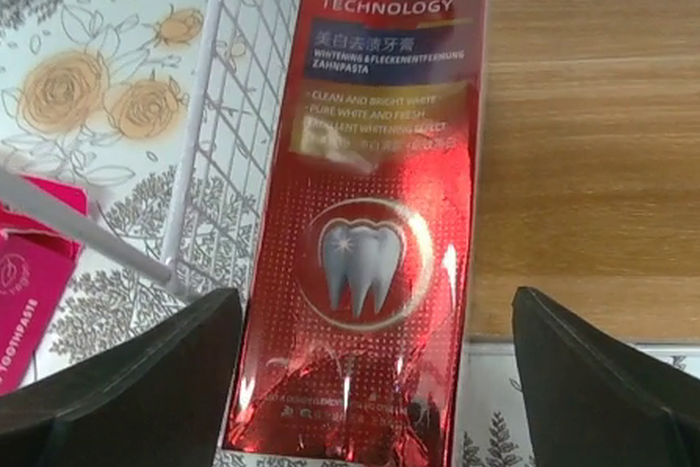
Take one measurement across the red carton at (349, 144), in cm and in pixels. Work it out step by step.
Real size: about 5.3 cm
Edges: (278, 132), (475, 165)
Apparent size = sqrt((475 - 278)^2 + (165 - 132)^2) = 200 px
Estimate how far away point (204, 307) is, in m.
0.129
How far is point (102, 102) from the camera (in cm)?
24.9
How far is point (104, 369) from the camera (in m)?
0.093
